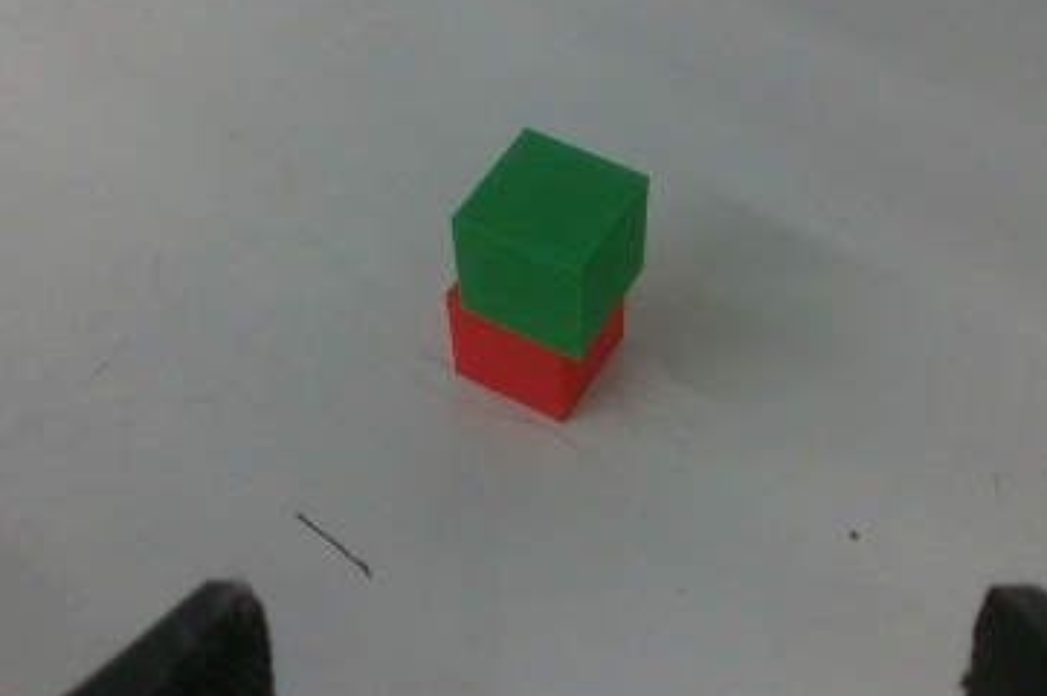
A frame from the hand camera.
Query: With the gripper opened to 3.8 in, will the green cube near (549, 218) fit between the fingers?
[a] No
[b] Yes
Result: b
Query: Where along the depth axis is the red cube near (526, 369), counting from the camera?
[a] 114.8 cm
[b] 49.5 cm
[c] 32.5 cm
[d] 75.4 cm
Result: b
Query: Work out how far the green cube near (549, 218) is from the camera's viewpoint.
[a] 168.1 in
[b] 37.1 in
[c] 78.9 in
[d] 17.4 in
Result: d
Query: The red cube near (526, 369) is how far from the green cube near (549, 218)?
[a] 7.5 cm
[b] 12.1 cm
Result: a
